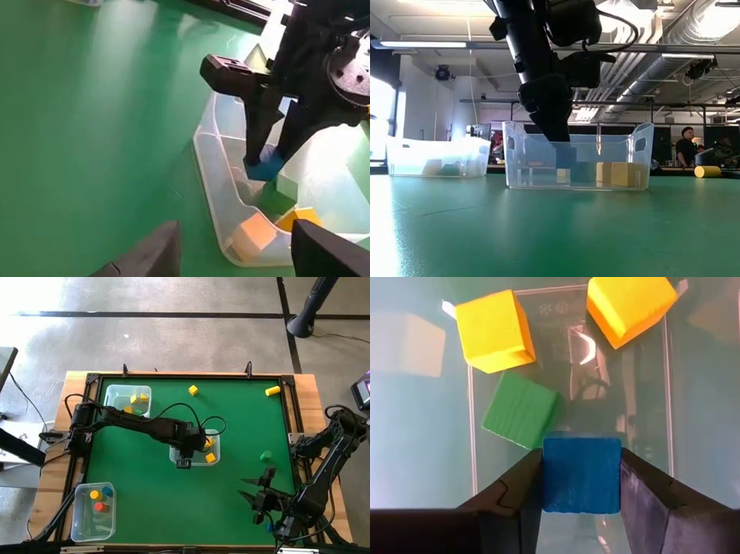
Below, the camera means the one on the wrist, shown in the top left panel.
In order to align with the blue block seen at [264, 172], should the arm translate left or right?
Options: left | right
right
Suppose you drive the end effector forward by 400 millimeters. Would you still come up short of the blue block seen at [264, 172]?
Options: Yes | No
No
